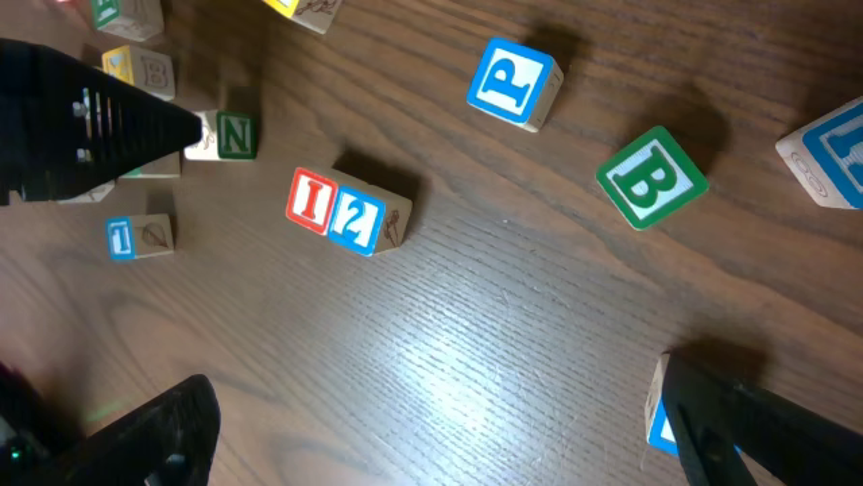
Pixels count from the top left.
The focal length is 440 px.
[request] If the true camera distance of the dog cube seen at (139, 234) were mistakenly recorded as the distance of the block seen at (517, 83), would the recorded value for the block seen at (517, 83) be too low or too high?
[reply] too high
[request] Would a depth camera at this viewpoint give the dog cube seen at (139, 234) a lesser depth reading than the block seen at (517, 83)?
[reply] no
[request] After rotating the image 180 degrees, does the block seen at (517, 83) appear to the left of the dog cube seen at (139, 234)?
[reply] yes
